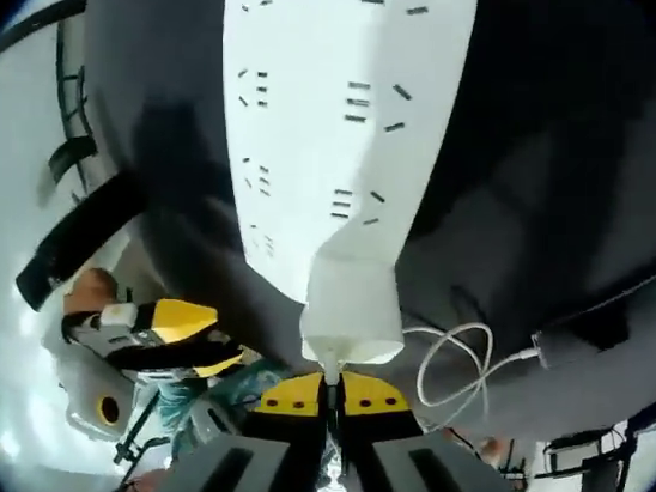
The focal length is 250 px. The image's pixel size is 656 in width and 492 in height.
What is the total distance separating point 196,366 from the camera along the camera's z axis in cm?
16.0

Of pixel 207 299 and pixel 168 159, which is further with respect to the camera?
pixel 207 299

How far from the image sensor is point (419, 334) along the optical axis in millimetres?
193

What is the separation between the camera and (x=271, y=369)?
445 millimetres

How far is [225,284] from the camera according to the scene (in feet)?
0.947

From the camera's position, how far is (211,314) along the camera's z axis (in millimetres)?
137

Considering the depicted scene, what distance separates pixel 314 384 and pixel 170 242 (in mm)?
298

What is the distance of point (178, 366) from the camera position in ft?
0.511

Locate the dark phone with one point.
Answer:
[608, 323]

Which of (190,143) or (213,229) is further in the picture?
(213,229)

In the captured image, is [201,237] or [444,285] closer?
[444,285]

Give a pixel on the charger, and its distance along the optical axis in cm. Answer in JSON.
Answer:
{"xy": [353, 310], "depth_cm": 9.6}

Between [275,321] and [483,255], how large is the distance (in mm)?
240

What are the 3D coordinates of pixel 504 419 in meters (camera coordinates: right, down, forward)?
(0.278, 0.275, 0.255)

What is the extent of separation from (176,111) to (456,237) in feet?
0.720

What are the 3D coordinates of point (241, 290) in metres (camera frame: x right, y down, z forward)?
(-0.101, 0.051, 0.279)

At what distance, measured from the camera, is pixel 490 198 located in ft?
0.355

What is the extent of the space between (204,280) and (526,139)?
35.9cm

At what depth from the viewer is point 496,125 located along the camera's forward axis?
8.5cm
